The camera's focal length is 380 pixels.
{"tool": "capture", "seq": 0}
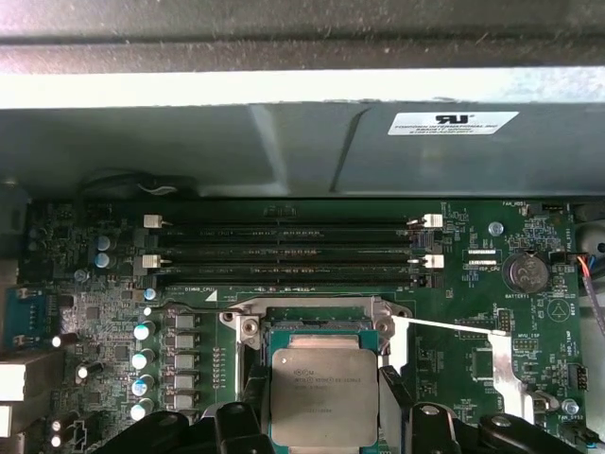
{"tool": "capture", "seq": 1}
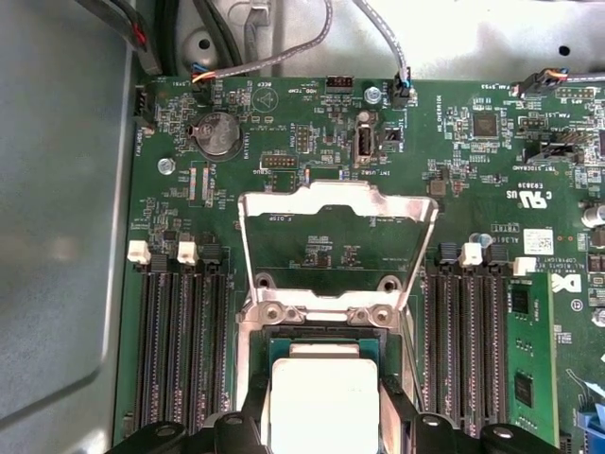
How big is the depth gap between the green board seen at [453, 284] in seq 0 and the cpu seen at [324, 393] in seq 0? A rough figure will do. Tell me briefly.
Something like 6 centimeters.
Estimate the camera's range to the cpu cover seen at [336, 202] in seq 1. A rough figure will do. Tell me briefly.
About 17 centimeters.
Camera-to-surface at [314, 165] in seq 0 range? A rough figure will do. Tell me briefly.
I'd estimate 14 centimeters.
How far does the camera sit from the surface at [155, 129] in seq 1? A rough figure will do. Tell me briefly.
That's 17 centimeters.
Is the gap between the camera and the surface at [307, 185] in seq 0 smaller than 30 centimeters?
yes
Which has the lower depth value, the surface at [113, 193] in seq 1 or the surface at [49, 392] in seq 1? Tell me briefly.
The surface at [49, 392] in seq 1 is in front.
